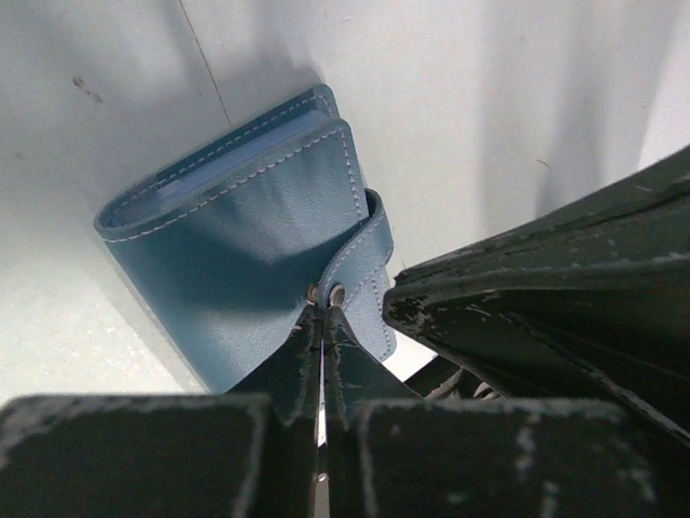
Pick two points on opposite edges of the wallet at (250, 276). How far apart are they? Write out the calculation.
Real span ~ 7.7 cm
Edge pixels: (163, 324), (382, 204)
Span in pixels = sqrt((382 - 163)**2 + (324 - 204)**2) = 250 px
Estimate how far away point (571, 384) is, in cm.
9.6
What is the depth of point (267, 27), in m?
0.125
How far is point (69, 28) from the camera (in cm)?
10.1
